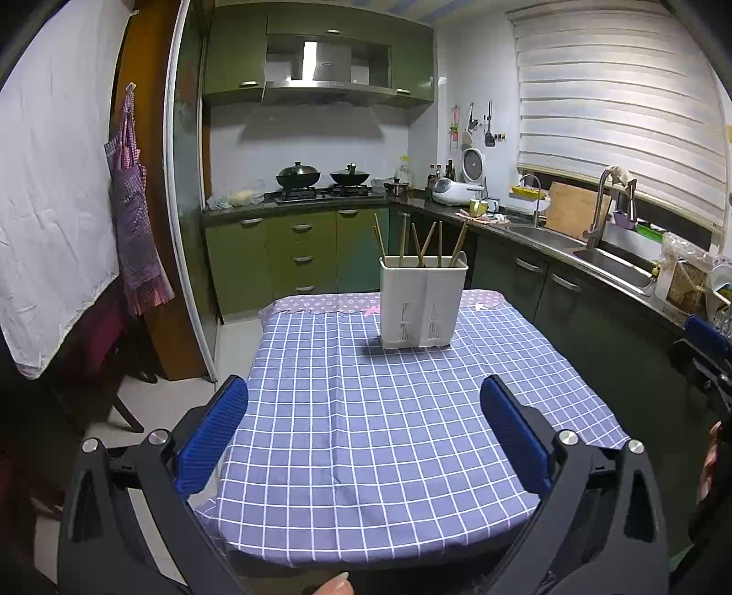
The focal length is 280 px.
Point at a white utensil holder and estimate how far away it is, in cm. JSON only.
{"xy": [423, 305], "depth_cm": 46.9}
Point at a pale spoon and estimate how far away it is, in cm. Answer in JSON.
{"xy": [459, 259], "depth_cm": 48.0}
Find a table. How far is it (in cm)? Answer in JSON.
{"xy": [375, 458], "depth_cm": 30.6}
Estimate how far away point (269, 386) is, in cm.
41.4
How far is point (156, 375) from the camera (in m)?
1.33
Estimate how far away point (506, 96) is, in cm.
132.1
